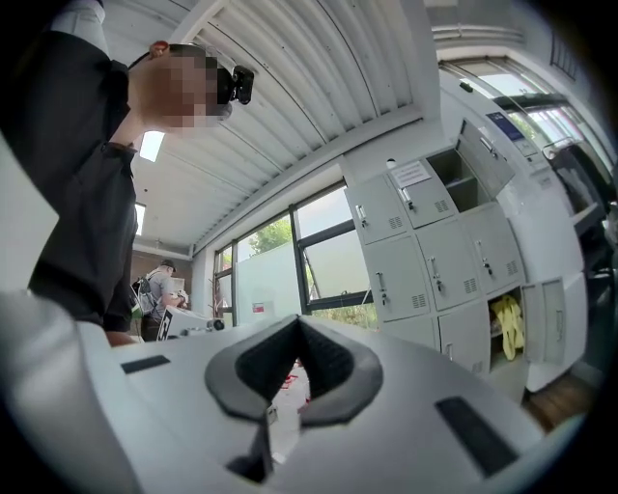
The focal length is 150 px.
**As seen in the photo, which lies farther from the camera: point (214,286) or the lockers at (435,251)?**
point (214,286)

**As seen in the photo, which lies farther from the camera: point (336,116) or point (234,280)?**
point (234,280)

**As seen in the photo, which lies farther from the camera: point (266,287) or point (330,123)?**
point (266,287)

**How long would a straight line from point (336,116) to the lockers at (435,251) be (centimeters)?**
168 centimetres

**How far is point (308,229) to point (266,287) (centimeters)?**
117 centimetres

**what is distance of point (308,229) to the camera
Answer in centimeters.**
208 centimetres

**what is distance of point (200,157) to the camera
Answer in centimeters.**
144 centimetres

